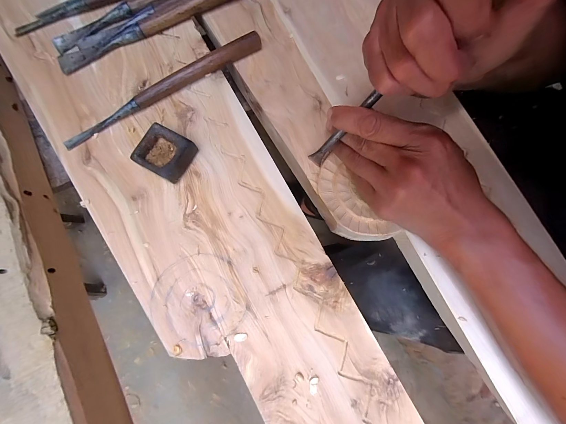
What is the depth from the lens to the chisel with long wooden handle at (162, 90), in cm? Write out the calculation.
Edges: (65, 141), (260, 37)
Actual size parallel to the image plane ≈ 25.0 cm
Apparent size = √((260 - 65)² + (141 - 37)²) = 221 px
Focal length ≈ 260 px
Depth = focal length · actual size / apparent size = 260 · 25.0 / 221 = 29.4 cm
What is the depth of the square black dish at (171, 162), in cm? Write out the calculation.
Edges: (141, 138), (189, 167)
Actual size parallel to the image plane ≈ 5.8 cm
Apparent size = √((189 - 141)² + (167 - 138)²) = 56 px
Depth = focal length · actual size / apparent size = 260 · 5.8 / 56 = 26.9 cm
